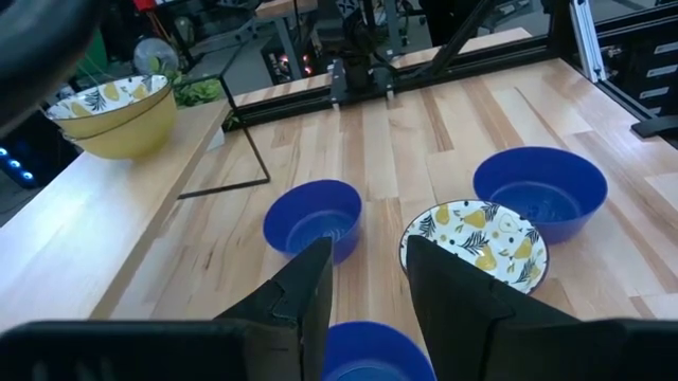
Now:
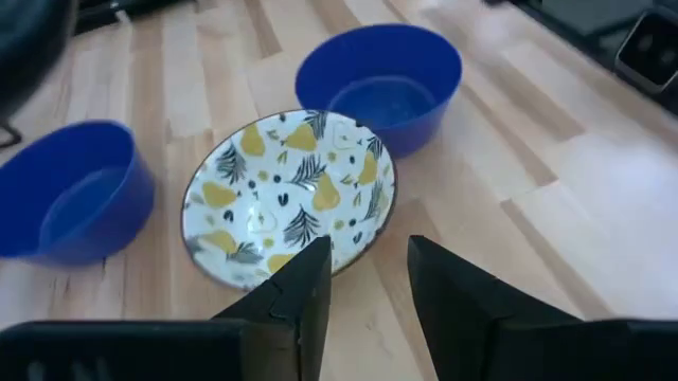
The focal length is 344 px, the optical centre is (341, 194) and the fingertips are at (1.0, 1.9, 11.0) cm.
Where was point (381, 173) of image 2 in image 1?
[535, 253]
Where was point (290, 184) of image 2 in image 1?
[460, 247]
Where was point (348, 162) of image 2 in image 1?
[507, 241]
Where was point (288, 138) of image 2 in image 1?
[466, 216]
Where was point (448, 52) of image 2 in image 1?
[598, 177]
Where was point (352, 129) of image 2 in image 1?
[516, 220]
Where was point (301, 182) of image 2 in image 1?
[468, 248]
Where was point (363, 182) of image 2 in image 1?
[518, 257]
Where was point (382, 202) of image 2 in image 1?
[534, 273]
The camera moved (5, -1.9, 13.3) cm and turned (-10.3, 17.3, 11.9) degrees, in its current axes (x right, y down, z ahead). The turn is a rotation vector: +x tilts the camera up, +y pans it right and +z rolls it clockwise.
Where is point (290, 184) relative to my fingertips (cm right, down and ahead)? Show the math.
Match in image 1: (460, 247)
Lens distortion: small
Without the rotation = (460, 247) rotated by (10.3, -17.3, -11.9) degrees = (353, 170)
Disparity in x = 353 - 290 = 63 px
Pixels from centre = 353 - 341 = 12 px
Depth = (focal length × move right - pixels from centre × move ahead) / disparity = (344 × 5 - 12 × 13.3) / 63 = (1720 - 159.6) / 63 = 1560.4 / 63 = 24.8 cm
Right of the camera = (x - centre x) × depth / focal length = (290 - 341) × 24.8 / 344 = -3.7 cm
Down from the camera = (y - centre y) × depth / focal length = (184 - 194) × 24.8 / 344 = -0.7 cm
From the fingertips = (right, down, depth) - fingertips = (-3.7, -0.7, 24.8) - (1.0, 1.9, 11.0) = (-4.7, -2.6, 13.8) cm
Between the fingers? no
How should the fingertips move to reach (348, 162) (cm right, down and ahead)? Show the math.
Match in image 1: (507, 241)
Lens distortion: small
Without the rotation = (507, 241) rotated by (10.3, -17.3, -11.9) degrees = (392, 156)
Disparity in x = 392 - 348 = 44 px
Pixels from centre = 392 - 341 = 51 px
Depth = (focal length × move right - pixels from centre × move ahead) / disparity = (344 × 5 - 51 × 13.3) / 44 = (1720 - 678.3) / 44 = 1041.7 / 44 = 23.7 cm
Right of the camera = (x - centre x) × depth / focal length = (348 - 341) × 23.7 / 344 = 0.5 cm
Down from the camera = (y - centre y) × depth / focal length = (162 - 194) × 23.7 / 344 = -2.2 cm
From the fingertips = (right, down, depth) - fingertips = (0.5, -2.2, 23.7) - (1.0, 1.9, 11.0) = (-0.5, -4.1, 12.7) cm
Between the fingers? no
